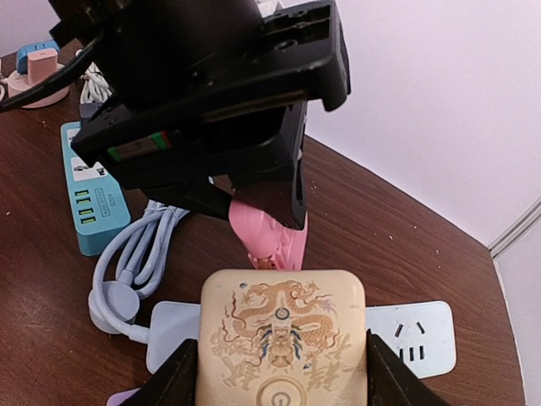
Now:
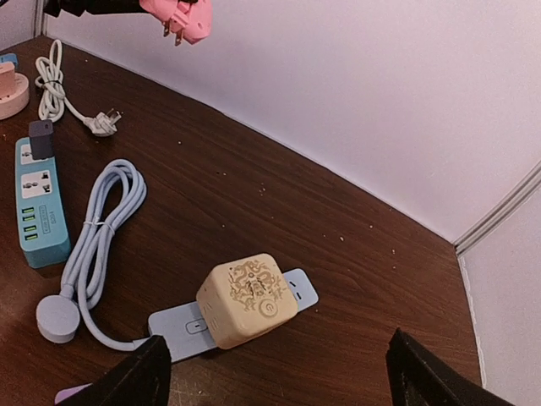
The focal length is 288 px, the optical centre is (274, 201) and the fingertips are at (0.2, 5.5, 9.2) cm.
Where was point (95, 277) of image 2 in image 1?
[150, 264]
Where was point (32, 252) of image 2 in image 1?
[89, 236]
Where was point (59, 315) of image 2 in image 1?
[117, 301]
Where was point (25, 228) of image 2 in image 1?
[80, 211]
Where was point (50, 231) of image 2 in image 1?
[110, 214]
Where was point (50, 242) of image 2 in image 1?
[110, 225]
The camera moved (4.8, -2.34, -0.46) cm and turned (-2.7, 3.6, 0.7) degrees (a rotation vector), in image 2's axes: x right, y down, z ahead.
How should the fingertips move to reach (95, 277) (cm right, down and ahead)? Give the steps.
In image 1: (150, 264)
Lens distortion: too large to triangulate
Estimated depth ≈ 20.4 cm
Right of the camera ≈ -15.1 cm
Down from the camera ≈ 6.4 cm
From the fingertips = (right, down, depth) - fingertips = (-15.1, 6.4, 20.4) - (0.2, 5.5, 9.2) = (-15.3, 0.9, 11.2) cm
Would the fingertips close on that exact spot? no
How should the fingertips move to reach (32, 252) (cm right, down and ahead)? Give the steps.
In image 1: (89, 236)
Lens distortion: too large to triangulate
Estimated depth ≈ 18.5 cm
Right of the camera ≈ -21.1 cm
Down from the camera ≈ 4.5 cm
From the fingertips = (right, down, depth) - fingertips = (-21.1, 4.5, 18.5) - (0.2, 5.5, 9.2) = (-21.3, -1.0, 9.3) cm
Would the fingertips close on that exact spot? no
